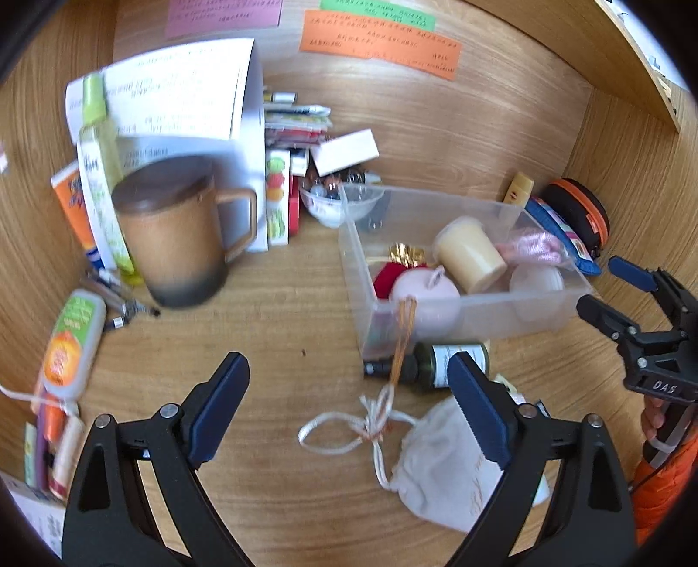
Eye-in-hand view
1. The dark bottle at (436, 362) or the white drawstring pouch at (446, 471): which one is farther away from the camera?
dark bottle
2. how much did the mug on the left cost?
i can't tell what the mug cost from a photo.
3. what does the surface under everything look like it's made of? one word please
wood
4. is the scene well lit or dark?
fairly bright and evenly lit
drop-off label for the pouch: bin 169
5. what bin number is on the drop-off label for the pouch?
the label says bin 169.
